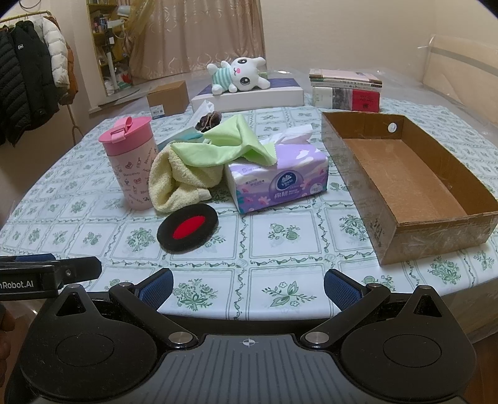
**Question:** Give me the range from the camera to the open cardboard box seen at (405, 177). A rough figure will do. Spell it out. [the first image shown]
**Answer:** thirty-five centimetres

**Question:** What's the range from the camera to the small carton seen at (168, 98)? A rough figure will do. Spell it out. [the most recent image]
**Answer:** seventy-two centimetres

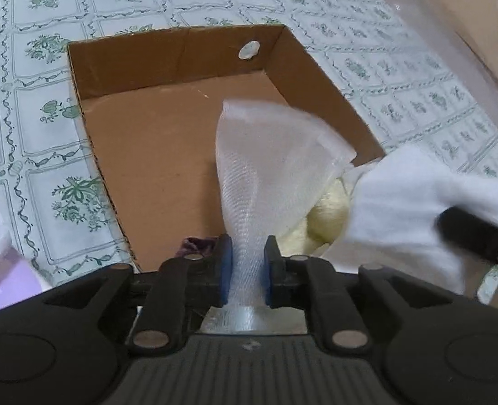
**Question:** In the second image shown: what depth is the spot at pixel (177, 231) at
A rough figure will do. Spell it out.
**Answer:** twenty-four centimetres

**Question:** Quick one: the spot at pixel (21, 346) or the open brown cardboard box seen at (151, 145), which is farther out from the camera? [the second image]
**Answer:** the open brown cardboard box seen at (151, 145)

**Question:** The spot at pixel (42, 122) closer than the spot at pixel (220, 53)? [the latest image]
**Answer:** yes

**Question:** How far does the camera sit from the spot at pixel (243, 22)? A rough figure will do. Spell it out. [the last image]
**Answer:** forty centimetres

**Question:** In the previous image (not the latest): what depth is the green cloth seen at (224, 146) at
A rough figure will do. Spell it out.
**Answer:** thirty-two centimetres

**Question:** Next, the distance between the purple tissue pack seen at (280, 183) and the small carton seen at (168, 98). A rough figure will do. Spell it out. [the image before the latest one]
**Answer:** sixty-four centimetres

